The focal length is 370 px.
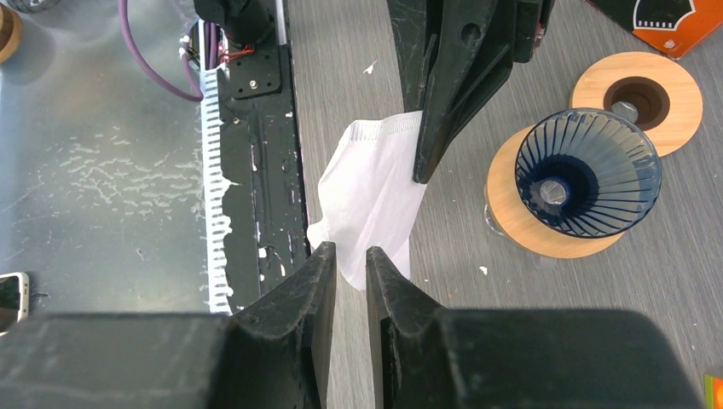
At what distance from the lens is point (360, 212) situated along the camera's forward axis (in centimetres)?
16.7

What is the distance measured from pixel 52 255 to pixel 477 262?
1.819 feet

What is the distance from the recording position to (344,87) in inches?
18.47

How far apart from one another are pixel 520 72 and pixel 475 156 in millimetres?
115

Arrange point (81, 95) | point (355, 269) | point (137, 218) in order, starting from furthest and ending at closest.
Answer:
1. point (81, 95)
2. point (137, 218)
3. point (355, 269)

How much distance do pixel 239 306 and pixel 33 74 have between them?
49.6 centimetres

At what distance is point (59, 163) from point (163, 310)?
0.28 meters

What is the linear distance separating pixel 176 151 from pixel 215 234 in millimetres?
131

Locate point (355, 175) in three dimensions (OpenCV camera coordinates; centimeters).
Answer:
(-0.1, -1.4, 15.5)

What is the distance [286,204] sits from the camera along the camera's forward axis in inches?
17.86

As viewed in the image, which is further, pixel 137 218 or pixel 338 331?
pixel 137 218

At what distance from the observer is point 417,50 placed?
0.536ft

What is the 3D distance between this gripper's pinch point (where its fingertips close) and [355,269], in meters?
0.03

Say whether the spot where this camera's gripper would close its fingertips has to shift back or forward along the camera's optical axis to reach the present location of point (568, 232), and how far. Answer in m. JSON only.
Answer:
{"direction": "forward", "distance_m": 0.111}

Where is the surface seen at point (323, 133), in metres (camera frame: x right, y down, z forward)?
(-0.042, -0.095, 0.463)

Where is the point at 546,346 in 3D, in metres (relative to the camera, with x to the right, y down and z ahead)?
(0.017, 0.012, 0.032)

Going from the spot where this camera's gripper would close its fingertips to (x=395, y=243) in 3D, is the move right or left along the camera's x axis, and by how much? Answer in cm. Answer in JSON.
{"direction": "right", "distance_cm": 2.4}

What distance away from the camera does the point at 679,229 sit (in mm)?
373

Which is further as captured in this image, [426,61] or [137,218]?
[137,218]

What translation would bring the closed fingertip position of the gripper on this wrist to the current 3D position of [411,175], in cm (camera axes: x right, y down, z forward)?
(3.2, -3.6, 4.7)

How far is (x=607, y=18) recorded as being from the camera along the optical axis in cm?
42.4

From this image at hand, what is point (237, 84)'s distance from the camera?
487mm

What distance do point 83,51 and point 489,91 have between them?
62.5 centimetres

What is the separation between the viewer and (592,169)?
30.8cm

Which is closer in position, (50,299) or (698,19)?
(698,19)

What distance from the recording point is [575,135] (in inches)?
11.33

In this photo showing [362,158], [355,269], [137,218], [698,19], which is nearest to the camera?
[362,158]
